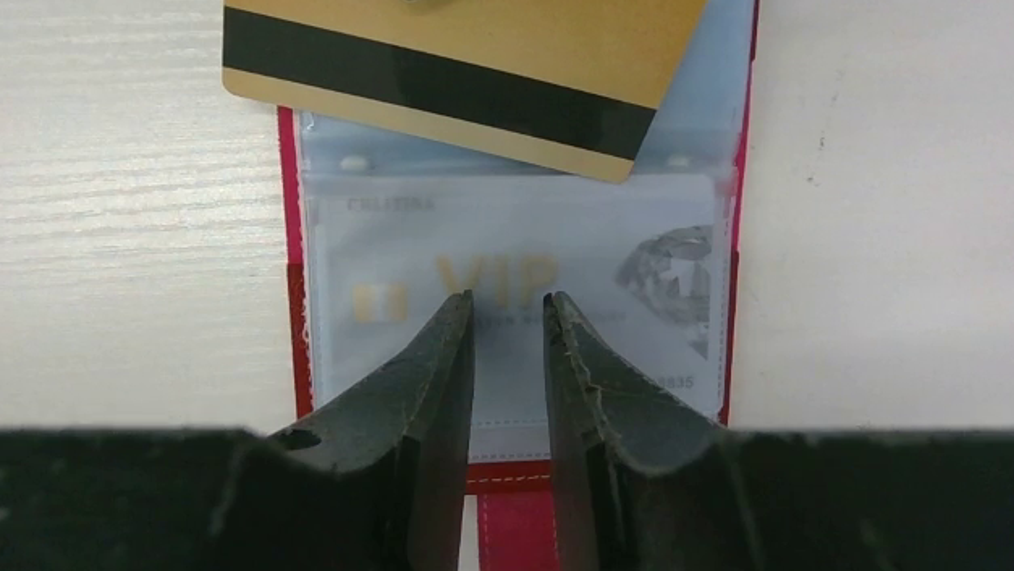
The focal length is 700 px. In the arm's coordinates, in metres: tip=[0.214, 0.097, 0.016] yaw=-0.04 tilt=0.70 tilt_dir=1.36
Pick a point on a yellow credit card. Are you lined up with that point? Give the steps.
Yellow credit card: pixel (515, 65)
Spot straight below the gripper: (505, 301)
Gap right in the image ≈ 0.001 m
Gap up in the image ≈ 0.050 m
Image right, in the arm's axes = (cos(yaw), sin(yaw)) = (cos(-0.04), sin(-0.04)) = (0.999, -0.040)
Image up, in the arm's axes = (-sin(yaw), cos(yaw)) = (0.040, 0.999)
Move = gap right × image right + gap up × image up = 0.001 × (0.999, -0.040) + 0.050 × (0.040, 0.999) = (0.003, 0.050) m
Goal = tip + move = (0.214, 0.097) + (0.003, 0.050) = (0.217, 0.147) m
Length of the move = √(0.003² + 0.050²) = 0.050 m
Lined up (within 0.02 m)? 0.050 ≥ 0.02, so no
